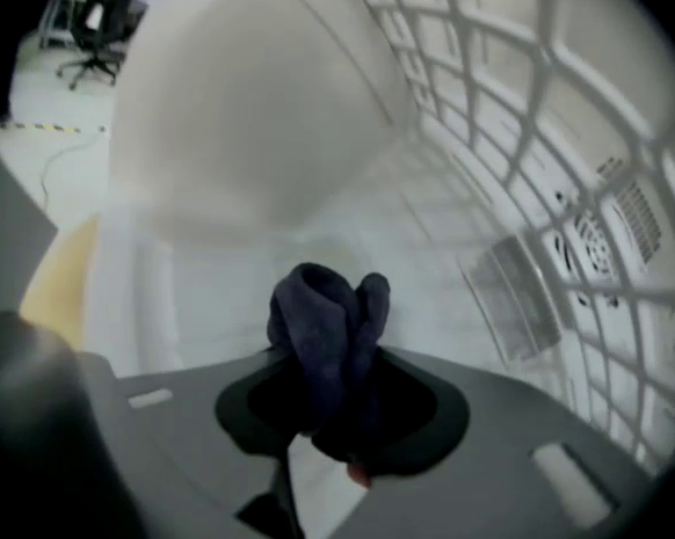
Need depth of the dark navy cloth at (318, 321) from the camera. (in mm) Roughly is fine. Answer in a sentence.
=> It's roughly 87 mm from the lens.
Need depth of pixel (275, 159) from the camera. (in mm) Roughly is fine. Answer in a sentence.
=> It's roughly 126 mm from the lens.
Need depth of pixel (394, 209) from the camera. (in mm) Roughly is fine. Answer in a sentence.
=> It's roughly 139 mm from the lens.
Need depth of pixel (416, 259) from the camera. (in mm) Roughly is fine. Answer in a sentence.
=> It's roughly 129 mm from the lens.
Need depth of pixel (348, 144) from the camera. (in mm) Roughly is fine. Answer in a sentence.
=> It's roughly 132 mm from the lens.
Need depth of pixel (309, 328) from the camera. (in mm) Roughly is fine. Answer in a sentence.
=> It's roughly 86 mm from the lens.
